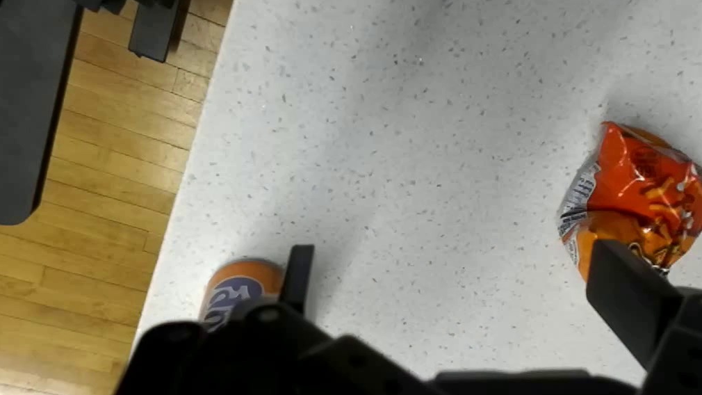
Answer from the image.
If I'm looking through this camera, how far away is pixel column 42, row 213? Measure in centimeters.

It's about 111.0 centimeters away.

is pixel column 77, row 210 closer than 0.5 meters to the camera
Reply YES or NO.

NO

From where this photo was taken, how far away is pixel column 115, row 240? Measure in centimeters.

It's roughly 114.9 centimeters from the lens.

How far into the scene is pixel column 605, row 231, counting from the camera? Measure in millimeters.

I'd say 289 millimeters.

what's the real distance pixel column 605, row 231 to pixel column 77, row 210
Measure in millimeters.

1108 millimeters or so.

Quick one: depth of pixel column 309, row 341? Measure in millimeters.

Approximately 101 millimeters.

